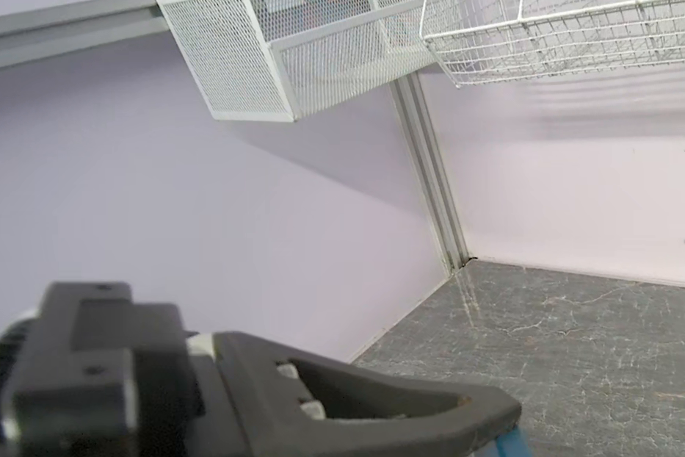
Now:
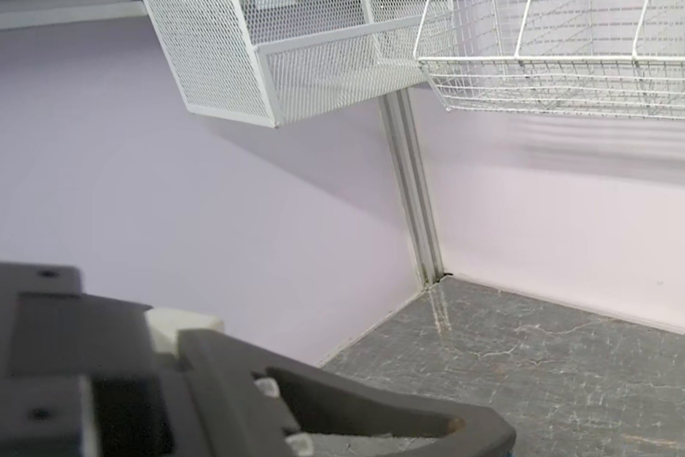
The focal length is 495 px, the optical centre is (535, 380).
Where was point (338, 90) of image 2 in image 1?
[350, 79]
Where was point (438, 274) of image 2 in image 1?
[463, 259]
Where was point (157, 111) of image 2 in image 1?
[185, 122]
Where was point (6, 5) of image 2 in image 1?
[43, 34]
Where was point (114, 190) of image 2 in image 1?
[154, 201]
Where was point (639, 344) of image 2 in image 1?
[668, 304]
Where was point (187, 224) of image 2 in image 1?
[222, 228]
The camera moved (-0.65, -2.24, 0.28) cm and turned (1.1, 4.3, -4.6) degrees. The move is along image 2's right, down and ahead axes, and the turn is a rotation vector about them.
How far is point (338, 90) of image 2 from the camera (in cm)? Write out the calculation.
In image 1: (350, 79)
Lens distortion: small, but non-square pixels can throw off triangulation
Depth ≈ 48.1 cm
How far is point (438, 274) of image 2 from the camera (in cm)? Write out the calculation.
In image 1: (463, 259)
Lens distortion: small, but non-square pixels can throw off triangulation
Depth ≈ 85.4 cm
